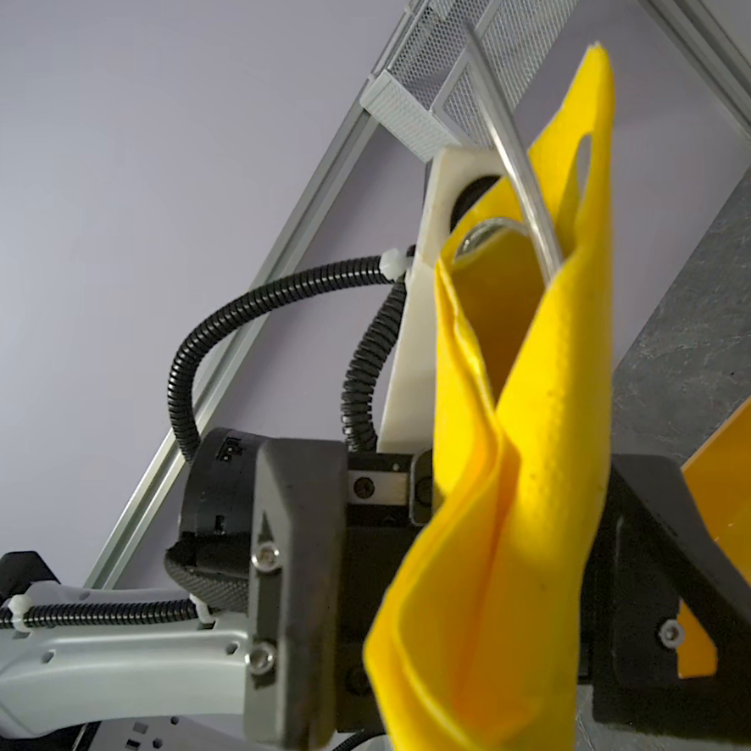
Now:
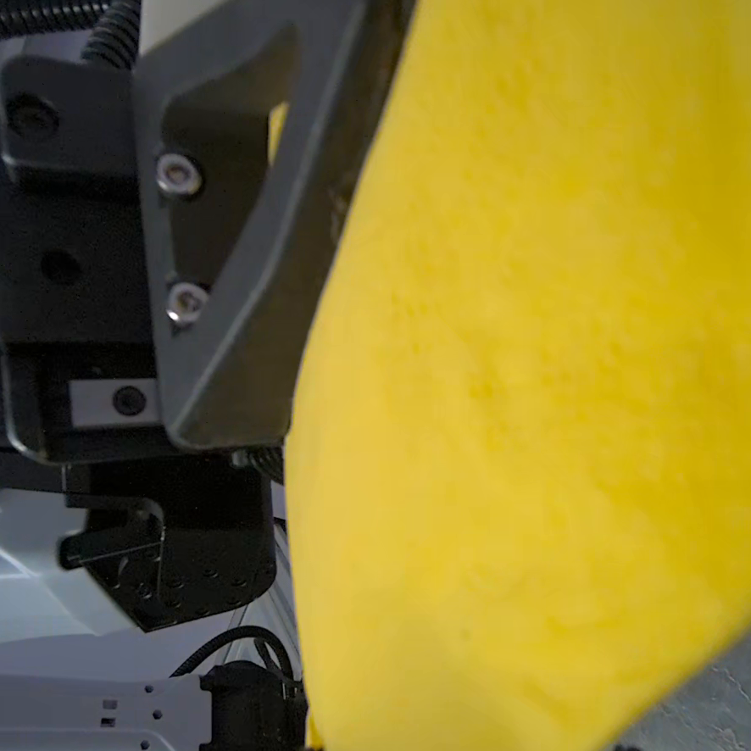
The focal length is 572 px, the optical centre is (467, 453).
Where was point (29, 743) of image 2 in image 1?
out of view
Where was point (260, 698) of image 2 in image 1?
out of view
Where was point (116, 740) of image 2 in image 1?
out of view
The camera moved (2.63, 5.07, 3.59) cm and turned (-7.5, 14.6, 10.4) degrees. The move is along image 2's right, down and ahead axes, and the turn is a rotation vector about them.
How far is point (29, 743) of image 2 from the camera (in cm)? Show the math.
Match in image 1: out of view, so can't triangulate
Estimated depth ≈ 32.4 cm
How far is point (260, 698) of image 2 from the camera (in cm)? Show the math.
Match in image 1: out of view, so can't triangulate
Estimated depth ≈ 43.0 cm
